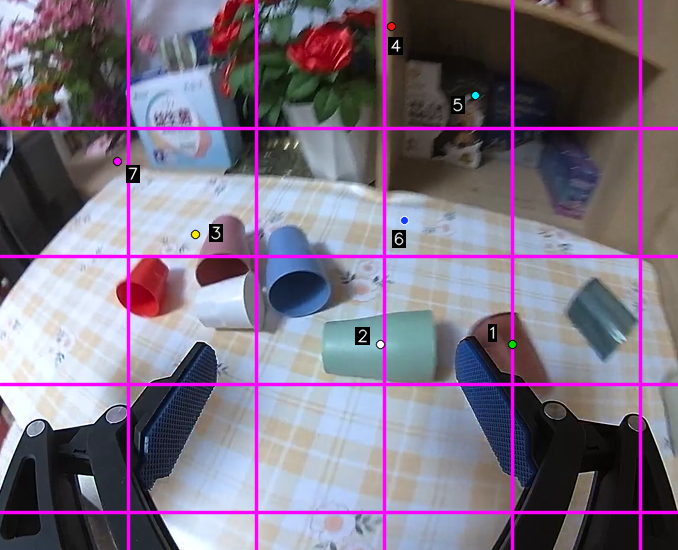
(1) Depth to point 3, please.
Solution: Estimated at 0.496 m.
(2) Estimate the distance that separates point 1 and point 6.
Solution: About 0.270 m.
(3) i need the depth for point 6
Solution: Looks like 0.492 m.
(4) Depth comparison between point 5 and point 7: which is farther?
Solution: Farther: point 7
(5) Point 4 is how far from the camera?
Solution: Somewhere near 0.325 m.
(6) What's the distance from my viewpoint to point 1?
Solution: 0.278 m from the camera.
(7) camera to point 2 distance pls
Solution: Approximately 0.291 m.
